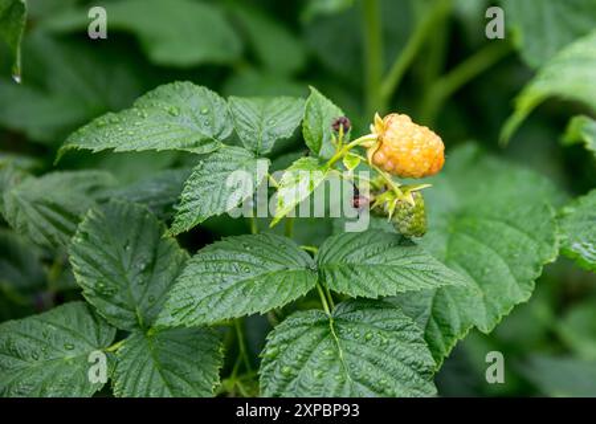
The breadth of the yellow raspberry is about 15 mm.
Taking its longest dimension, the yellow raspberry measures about 21 mm.
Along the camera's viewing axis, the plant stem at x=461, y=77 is 550 mm out.
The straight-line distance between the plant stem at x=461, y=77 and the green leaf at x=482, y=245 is 189 mm.
